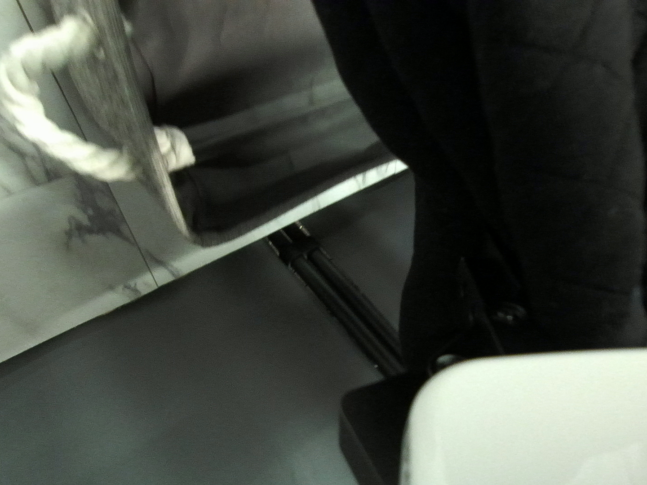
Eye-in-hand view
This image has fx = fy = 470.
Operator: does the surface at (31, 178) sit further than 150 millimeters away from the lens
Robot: Yes.
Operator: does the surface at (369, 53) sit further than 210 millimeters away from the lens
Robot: No.
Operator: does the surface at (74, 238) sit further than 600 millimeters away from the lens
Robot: No.
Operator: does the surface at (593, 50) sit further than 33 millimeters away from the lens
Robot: Yes.
